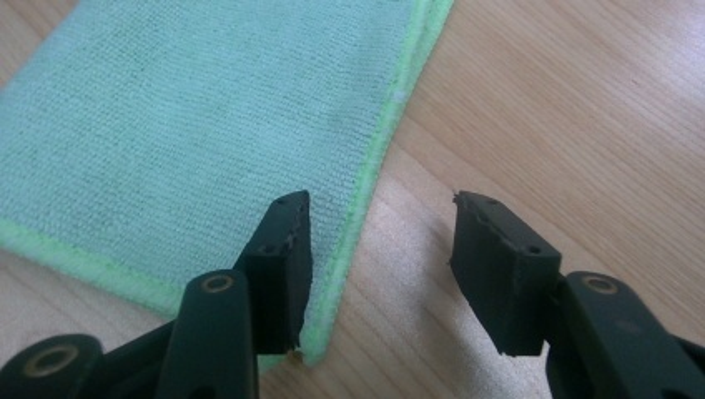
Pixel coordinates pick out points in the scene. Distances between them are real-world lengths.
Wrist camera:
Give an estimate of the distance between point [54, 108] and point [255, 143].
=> ~6.4 cm
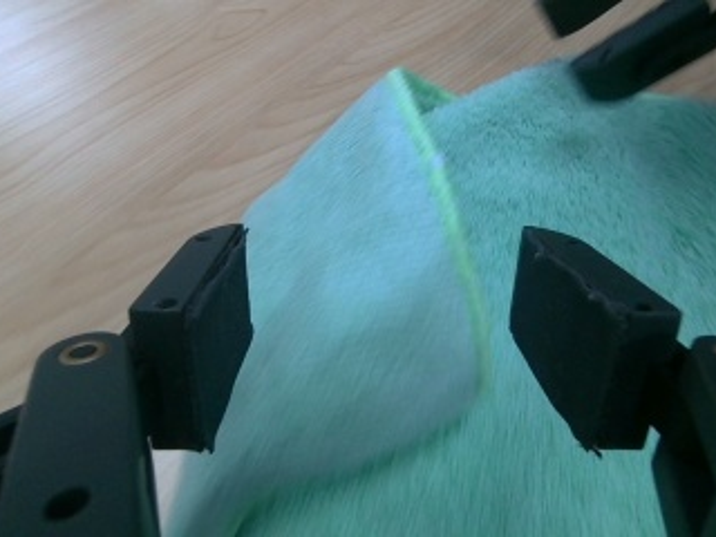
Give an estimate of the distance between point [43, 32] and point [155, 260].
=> ~12.5 cm
